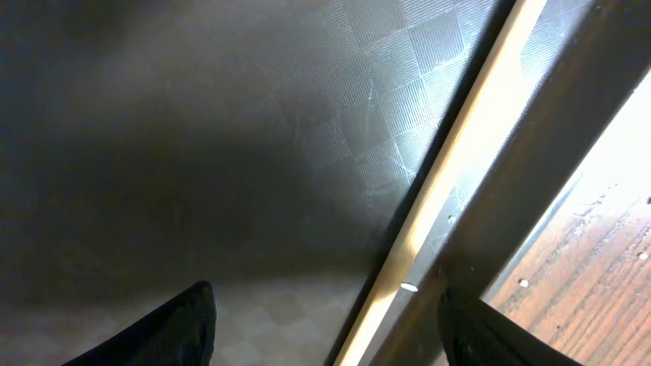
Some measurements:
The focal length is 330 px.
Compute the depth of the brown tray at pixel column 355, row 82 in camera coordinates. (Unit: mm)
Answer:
87 millimeters
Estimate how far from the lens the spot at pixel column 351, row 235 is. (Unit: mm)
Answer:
106 millimeters
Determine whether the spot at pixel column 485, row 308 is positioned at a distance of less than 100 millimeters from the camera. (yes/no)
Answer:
yes
